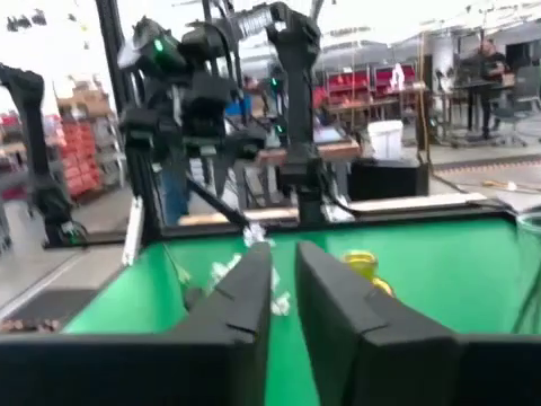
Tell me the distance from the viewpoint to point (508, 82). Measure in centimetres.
471.0cm.
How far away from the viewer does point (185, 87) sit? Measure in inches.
18.0in.
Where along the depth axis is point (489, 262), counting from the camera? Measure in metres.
0.594m.
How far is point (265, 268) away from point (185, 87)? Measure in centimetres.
42.2cm.
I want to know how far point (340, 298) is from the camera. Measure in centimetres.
7.1cm.
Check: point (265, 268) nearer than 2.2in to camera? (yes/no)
No.
